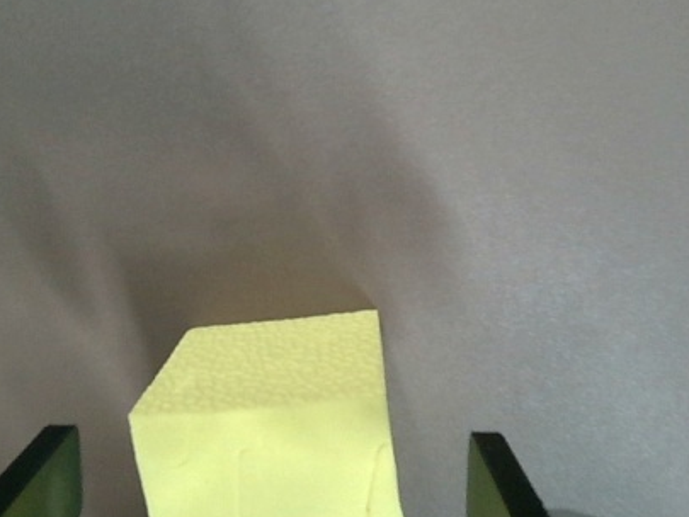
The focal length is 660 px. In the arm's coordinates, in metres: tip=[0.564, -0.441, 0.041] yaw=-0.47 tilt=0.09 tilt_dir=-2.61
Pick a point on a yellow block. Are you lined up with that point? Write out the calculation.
Yellow block: pixel (274, 463)
Where the gripper would land: (275, 465)
Gap right in the image: about 0.001 m
Gap up in the image: about 0.009 m
Image right, in the arm's axes = (cos(yaw), sin(yaw)) = (cos(-0.47), sin(-0.47)) = (0.892, -0.453)
Image up, in the arm's axes = (-sin(yaw), cos(yaw)) = (0.453, 0.892)
Move = gap right * image right + gap up * image up = 0.001 * (0.892, -0.453) + 0.009 * (0.453, 0.892) = (0.005, 0.008) m
Target = tip + move = (0.564, -0.441) + (0.005, 0.008) = (0.569, -0.433) m
Length of the move = sqrt(0.005^2 + 0.008^2) = 0.009 m
Lined up (within 0.02 m)? 0.009 < 0.02, so yes
